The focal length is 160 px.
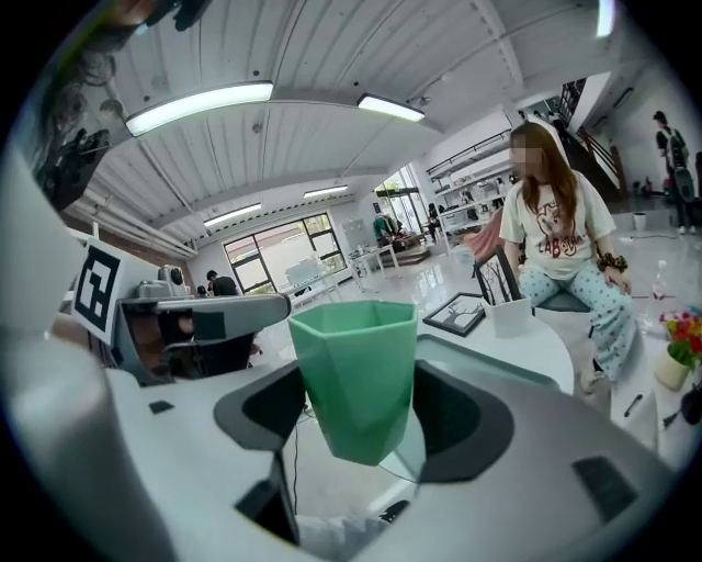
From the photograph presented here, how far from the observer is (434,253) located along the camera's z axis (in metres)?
4.068

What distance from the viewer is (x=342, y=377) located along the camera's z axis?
61 millimetres

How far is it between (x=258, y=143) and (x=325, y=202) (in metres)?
3.052

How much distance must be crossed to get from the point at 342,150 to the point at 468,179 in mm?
2444

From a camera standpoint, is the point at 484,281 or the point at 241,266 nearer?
the point at 484,281

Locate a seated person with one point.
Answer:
(563, 247)

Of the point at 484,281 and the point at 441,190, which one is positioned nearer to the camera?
the point at 484,281

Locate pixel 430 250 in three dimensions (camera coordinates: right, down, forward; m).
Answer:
(1.973, -0.761, 4.140)

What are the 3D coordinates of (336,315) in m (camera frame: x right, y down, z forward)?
(-0.013, 0.024, 0.109)

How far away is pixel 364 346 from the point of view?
0.061 meters

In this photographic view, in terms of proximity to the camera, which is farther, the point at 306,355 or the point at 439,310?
the point at 439,310

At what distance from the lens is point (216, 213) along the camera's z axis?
2.773 m

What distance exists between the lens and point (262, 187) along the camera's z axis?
2.677 metres

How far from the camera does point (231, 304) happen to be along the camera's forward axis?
103 mm

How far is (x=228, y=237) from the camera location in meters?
3.693

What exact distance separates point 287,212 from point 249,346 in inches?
196.30

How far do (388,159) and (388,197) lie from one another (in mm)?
1263

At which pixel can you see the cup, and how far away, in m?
[357, 361], 0.061 m

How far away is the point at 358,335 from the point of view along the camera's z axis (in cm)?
6.0
